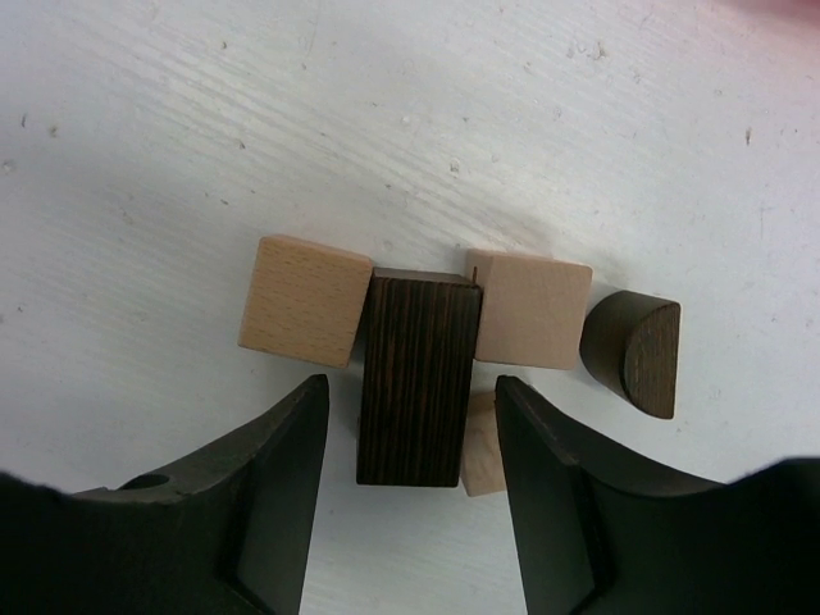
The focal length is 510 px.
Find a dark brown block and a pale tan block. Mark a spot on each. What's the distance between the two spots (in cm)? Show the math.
Dark brown block: at (419, 314), depth ~ 13.4 cm
Pale tan block: at (309, 287), depth ~ 12.8 cm
Gap across the image ~ 2.9 cm
Depth gap = 13.4 - 12.8 = 0.6 cm
Straight-line distance = sqrt(gap across the image**2 + depth gap**2) = sqrt(2.9**2 + 0.6**2) = 3.0 cm
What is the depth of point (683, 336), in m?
0.17
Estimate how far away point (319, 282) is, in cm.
12.8
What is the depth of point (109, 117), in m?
0.14
